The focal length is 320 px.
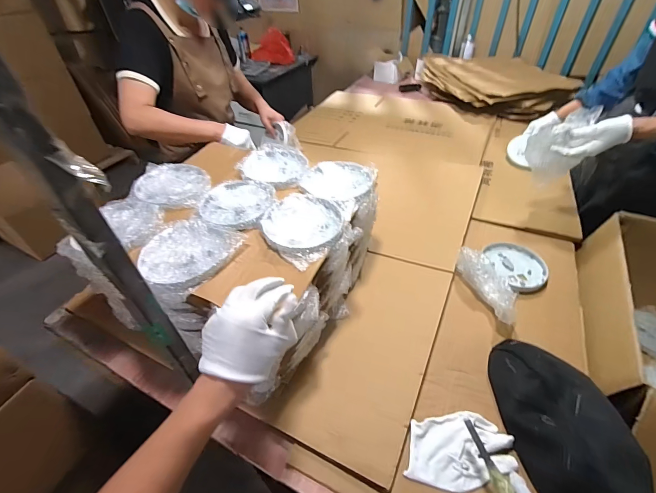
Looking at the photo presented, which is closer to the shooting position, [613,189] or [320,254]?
[320,254]

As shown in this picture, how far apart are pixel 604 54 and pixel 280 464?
195.5 centimetres

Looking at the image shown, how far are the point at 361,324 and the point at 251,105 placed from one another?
965 mm

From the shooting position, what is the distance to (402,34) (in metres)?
1.707

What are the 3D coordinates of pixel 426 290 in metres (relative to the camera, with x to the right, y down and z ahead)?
(0.203, 0.091, 0.664)

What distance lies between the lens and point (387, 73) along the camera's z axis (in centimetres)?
160.8

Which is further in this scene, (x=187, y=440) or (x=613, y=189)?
(x=613, y=189)

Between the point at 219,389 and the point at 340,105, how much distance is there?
1.328m

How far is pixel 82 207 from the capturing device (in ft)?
0.798

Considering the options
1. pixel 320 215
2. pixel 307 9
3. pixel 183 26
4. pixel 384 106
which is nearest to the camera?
pixel 320 215

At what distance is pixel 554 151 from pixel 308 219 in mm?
589

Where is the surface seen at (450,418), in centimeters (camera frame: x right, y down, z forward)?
(19.1, 26.9, 50.5)

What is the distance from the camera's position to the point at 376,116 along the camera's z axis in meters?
1.308

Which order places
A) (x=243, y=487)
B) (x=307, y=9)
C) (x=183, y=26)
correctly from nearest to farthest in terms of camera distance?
(x=183, y=26) < (x=243, y=487) < (x=307, y=9)

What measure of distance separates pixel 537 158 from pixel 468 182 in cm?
17.2

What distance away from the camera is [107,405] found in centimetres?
110.5

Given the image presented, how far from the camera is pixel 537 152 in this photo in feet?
2.506

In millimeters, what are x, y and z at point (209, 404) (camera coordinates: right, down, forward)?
(-123, 164, 336)

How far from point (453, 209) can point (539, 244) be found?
215 mm

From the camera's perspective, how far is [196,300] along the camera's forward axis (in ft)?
1.569

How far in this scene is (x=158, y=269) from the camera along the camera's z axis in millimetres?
498

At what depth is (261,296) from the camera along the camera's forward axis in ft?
1.249
